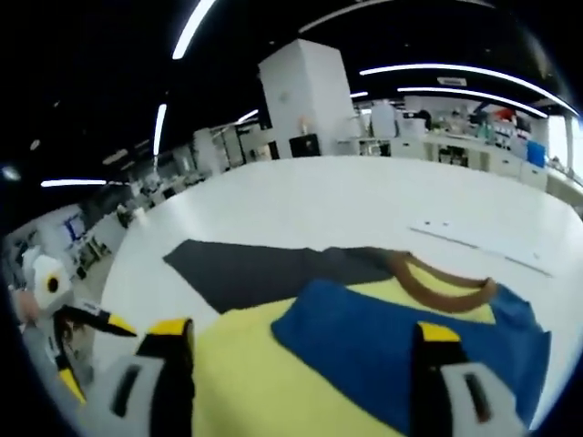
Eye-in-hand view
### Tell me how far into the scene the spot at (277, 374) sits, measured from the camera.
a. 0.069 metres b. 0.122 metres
b

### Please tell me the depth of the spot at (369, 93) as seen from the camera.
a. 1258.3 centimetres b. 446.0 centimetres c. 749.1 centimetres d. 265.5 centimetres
b

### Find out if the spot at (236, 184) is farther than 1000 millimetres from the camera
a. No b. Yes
a

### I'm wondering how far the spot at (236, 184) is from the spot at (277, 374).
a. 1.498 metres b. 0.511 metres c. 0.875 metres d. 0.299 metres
c

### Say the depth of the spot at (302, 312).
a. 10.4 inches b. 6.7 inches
b

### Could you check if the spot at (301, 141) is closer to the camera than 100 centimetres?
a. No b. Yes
a

